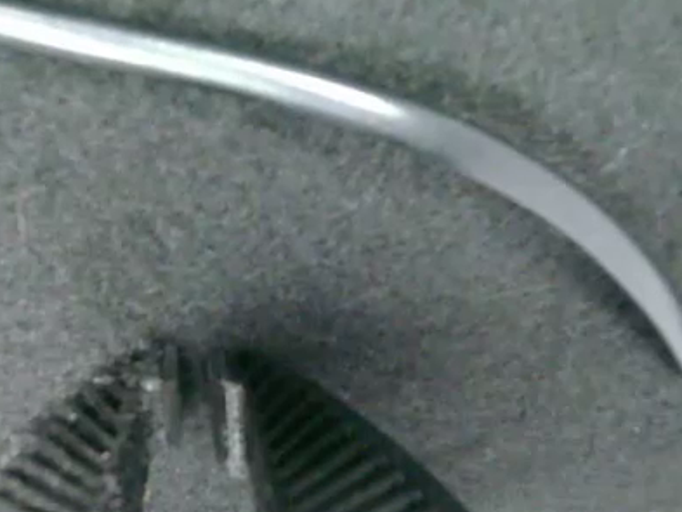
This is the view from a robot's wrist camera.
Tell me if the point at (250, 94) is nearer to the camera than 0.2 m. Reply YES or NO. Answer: YES
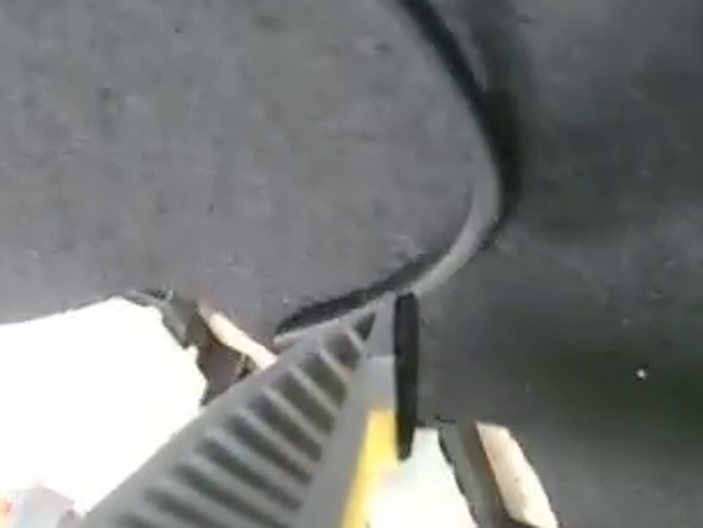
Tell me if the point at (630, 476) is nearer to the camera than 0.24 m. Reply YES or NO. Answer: YES
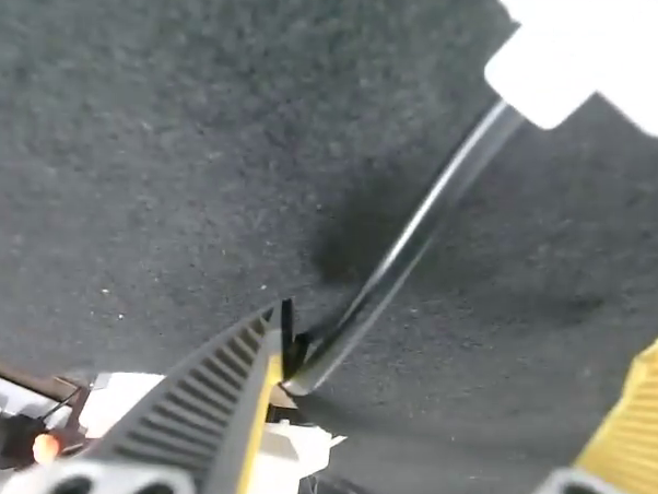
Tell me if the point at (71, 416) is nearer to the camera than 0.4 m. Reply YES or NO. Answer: YES
